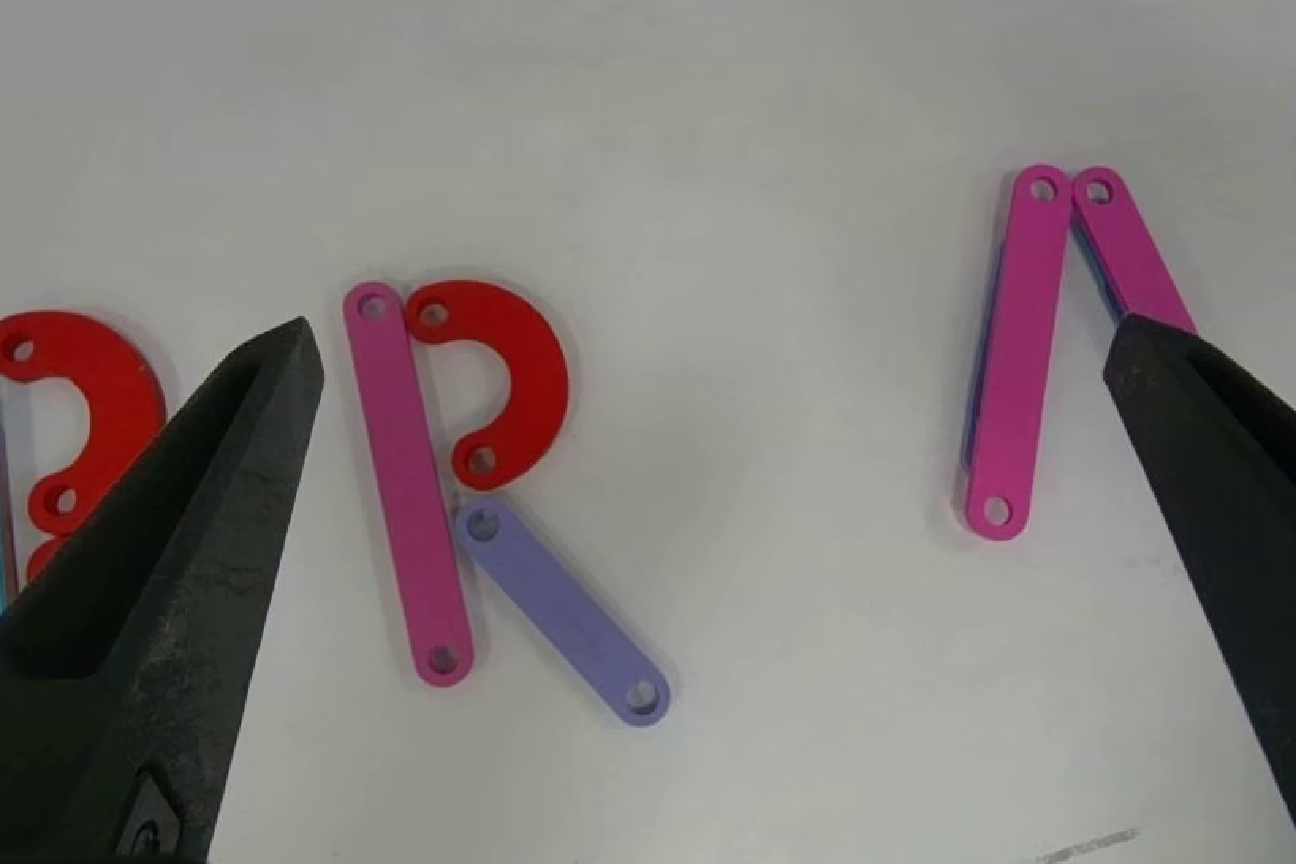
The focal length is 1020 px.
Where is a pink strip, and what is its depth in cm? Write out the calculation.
Location: (375, 323)
Edge pixels: (368, 282), (448, 684)
Size in pixels = √((448 − 368)² + (684 − 282)²) = 410 px
Real size ≈ 13.1 cm
Depth = focal length × real size / size in pixels = 1020 × 13.1 / 410 = 32.6 cm
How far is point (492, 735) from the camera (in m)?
0.309
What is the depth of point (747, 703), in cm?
31.6
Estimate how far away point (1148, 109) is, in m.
0.381
